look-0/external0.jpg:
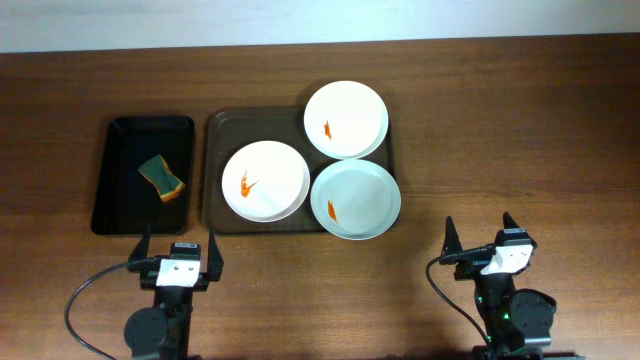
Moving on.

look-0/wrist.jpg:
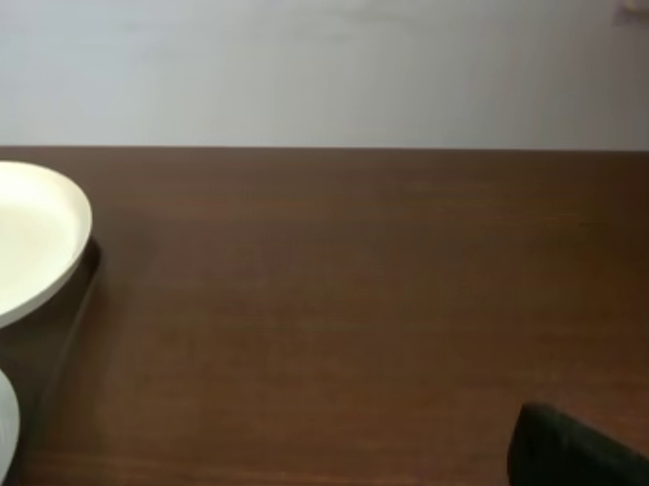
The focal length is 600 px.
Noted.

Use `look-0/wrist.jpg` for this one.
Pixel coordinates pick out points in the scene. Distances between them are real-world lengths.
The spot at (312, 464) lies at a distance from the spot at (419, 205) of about 29.0 cm.
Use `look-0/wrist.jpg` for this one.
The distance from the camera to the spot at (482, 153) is 64.0 cm.
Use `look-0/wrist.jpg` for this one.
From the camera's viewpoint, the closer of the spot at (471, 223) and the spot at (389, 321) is the spot at (389, 321).
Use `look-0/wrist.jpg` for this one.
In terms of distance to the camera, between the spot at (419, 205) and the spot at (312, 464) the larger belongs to the spot at (419, 205).
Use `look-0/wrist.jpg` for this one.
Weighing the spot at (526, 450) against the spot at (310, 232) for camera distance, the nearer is the spot at (526, 450).
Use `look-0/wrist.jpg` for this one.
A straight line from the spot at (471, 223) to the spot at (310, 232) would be 13.4 cm long.
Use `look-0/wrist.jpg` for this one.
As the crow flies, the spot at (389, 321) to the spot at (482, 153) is 30.5 cm.
